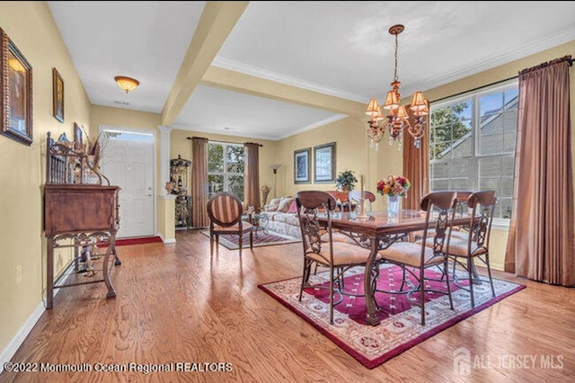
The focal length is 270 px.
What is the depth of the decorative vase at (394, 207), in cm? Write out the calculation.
Opposite edges: (393, 195), (394, 217)
Physical span ~ 21.9 cm
Span in pixels = sqrt((394 - 393)**2 + (217 - 195)**2) = 22 px
Distance = focal length * physical span / span in pixels = 270 * 21.9 / 22 = 268.8 cm
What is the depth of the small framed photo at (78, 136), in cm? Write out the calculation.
Opposite edges: (77, 123), (77, 147)
Physical span ~ 32.4 cm
Span in pixels = 147 - 123 = 24 px
Distance = focal length * physical span / span in pixels = 270 * 32.4 / 24 = 364.5 cm
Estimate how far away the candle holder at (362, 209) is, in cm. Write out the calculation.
Opposite edges: (362, 197), (362, 220)
Physical span ~ 20.7 cm
Span in pixels = 220 - 197 = 23 px
Distance = focal length * physical span / span in pixels = 270 * 20.7 / 23 = 243.0 cm
